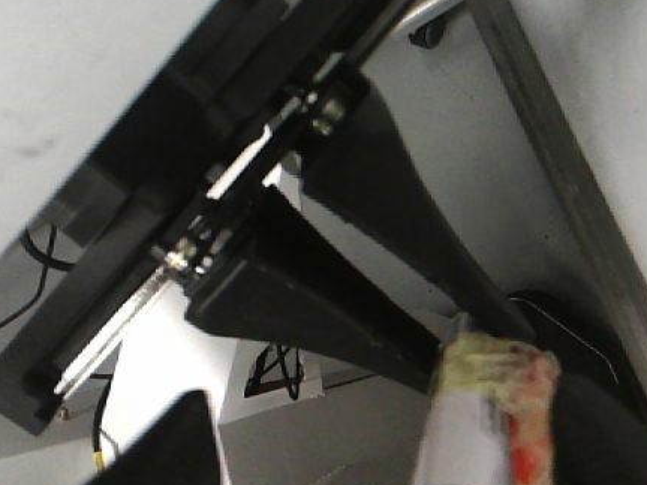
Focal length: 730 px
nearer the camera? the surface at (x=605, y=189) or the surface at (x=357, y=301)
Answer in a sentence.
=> Between the surface at (x=605, y=189) and the surface at (x=357, y=301), the one closer to the camera is the surface at (x=357, y=301).
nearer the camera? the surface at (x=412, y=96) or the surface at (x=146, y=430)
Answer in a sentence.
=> Between the surface at (x=412, y=96) and the surface at (x=146, y=430), the one closer to the camera is the surface at (x=146, y=430).
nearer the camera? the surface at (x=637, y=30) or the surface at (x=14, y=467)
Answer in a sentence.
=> Between the surface at (x=637, y=30) and the surface at (x=14, y=467), the one closer to the camera is the surface at (x=637, y=30).
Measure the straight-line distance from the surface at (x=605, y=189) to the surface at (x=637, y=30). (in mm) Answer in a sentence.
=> As the crow flies, the surface at (x=605, y=189) to the surface at (x=637, y=30) is 53 mm.
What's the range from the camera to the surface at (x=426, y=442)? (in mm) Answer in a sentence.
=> The surface at (x=426, y=442) appears at a camera distance of 117 mm.
